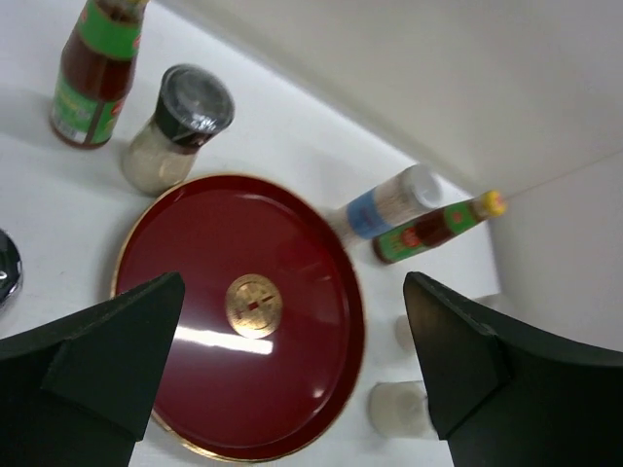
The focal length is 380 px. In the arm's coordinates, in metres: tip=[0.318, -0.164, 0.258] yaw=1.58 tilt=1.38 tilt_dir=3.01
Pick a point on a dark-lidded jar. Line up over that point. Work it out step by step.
Dark-lidded jar: pixel (193, 112)
Going straight down, the gripper lands at: (127, 357)
Gap right in the picture ≈ -0.017 m (measured in the arm's xy plane; from this camera angle, the point appears right of the landing spot)
Gap up in the picture ≈ 0.170 m
Picture right, in the arm's axes = (cos(yaw), sin(yaw)) = (cos(1.58), sin(1.58)) = (-0.009, 1.000)
Picture up, in the arm's axes = (-sin(yaw), cos(yaw)) = (-1.000, -0.009)
Move = gap right * picture right + gap up * picture up = -0.017 * (-0.009, 1.000) + 0.170 * (-1.000, -0.009) = (-0.170, -0.019) m
New position = tip + move = (0.318, -0.164) + (-0.170, -0.019) = (0.148, -0.183) m
Length of the move = sqrt((-0.170)^2 + (-0.019)^2) = 0.171 m
Lined up to begin with (within 0.02 m)? 0.171 >= 0.02, so no
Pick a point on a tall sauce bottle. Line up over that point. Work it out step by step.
Tall sauce bottle: pixel (98, 58)
Going straight down, the gripper lands at: (127, 357)
Gap right in the picture ≈ -0.088 m
Gap up in the picture ≈ 0.186 m
Picture right, in the arm's axes = (cos(yaw), sin(yaw)) = (cos(1.58), sin(1.58)) = (-0.009, 1.000)
Picture up, in the arm's axes = (-sin(yaw), cos(yaw)) = (-1.000, -0.009)
Move = gap right * picture right + gap up * picture up = -0.088 * (-0.009, 1.000) + 0.186 * (-1.000, -0.009) = (-0.185, -0.090) m
New position = tip + move = (0.318, -0.164) + (-0.185, -0.090) = (0.133, -0.254) m
Length of the move = sqrt((-0.185)^2 + (-0.090)^2) = 0.206 m
Lined up to begin with (within 0.02 m)? 0.206 >= 0.02, so no
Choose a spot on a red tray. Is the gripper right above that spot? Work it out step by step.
Red tray: pixel (263, 367)
Going straight down, the gripper lands at: (127, 357)
Gap right in the picture ≈ 0.137 m
Gap up in the picture ≈ 0.004 m
Picture right, in the arm's axes = (cos(yaw), sin(yaw)) = (cos(1.58), sin(1.58)) = (-0.009, 1.000)
Picture up, in the arm's axes = (-sin(yaw), cos(yaw)) = (-1.000, -0.009)
Move = gap right * picture right + gap up * picture up = 0.137 * (-0.009, 1.000) + 0.004 * (-1.000, -0.009) = (-0.005, 0.137) m
New position = tip + move = (0.318, -0.164) + (-0.005, 0.137) = (0.313, -0.027) m
Length of the move = sqrt((-0.005)^2 + 0.137^2) = 0.137 m
Lined up (within 0.02 m)? 0.137 >= 0.02, so no
